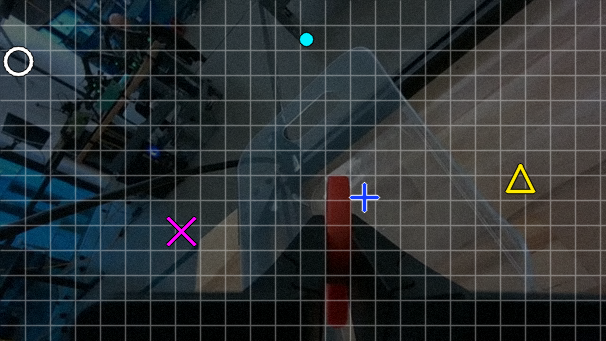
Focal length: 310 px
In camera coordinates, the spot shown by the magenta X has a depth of 2.5 m.
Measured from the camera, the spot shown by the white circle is 3.0 m away.
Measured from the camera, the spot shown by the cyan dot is 2.5 m away.
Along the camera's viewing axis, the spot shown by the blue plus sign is 0.3 m out.
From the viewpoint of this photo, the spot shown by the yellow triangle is 0.2 m away.
